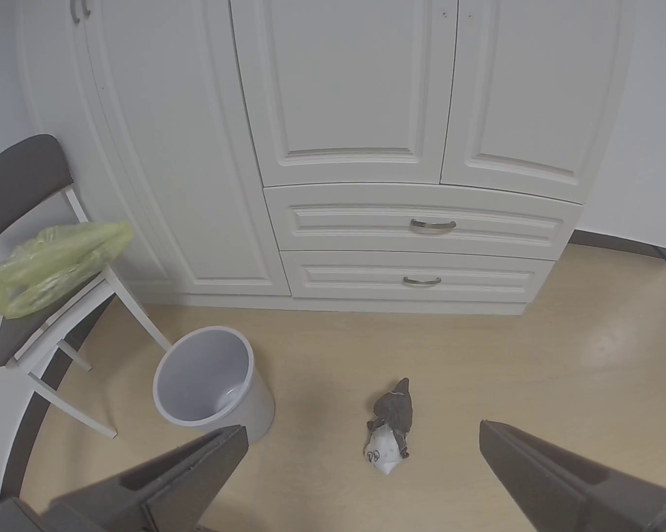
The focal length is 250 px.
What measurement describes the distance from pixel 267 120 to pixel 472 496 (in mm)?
924

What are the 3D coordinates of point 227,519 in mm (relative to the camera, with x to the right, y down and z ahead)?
(-261, 562, 383)

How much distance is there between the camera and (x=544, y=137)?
0.402 metres

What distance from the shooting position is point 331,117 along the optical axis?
47.2cm

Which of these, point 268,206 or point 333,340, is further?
point 333,340

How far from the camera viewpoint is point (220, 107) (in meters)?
0.475

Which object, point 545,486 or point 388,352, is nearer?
point 545,486

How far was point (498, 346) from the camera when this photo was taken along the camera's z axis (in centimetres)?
66.5

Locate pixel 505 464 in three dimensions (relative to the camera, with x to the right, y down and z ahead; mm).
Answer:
(58, 66, 57)

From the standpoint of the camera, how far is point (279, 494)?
43.1 cm

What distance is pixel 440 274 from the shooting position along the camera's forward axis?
2.214 ft

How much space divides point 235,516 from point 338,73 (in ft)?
3.103

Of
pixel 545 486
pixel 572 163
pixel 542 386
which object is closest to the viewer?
pixel 545 486

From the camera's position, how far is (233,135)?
512mm

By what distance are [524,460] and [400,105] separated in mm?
538

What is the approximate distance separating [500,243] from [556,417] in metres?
0.517

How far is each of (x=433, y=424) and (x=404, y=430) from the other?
0.350 ft

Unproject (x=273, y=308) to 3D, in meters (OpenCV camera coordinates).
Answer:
(-0.212, 0.145, 0.882)

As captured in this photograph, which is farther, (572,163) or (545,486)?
(572,163)

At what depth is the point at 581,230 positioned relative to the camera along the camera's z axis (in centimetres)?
100.3

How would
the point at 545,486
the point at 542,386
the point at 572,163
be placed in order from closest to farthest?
the point at 545,486
the point at 572,163
the point at 542,386

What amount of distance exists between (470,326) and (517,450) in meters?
0.804

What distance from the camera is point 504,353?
644 mm
